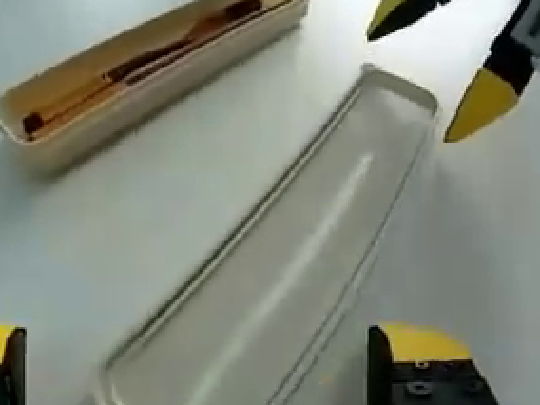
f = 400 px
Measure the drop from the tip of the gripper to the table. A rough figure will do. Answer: 2 cm
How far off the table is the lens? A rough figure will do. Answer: 14 cm
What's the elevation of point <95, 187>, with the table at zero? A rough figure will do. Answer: 0 cm
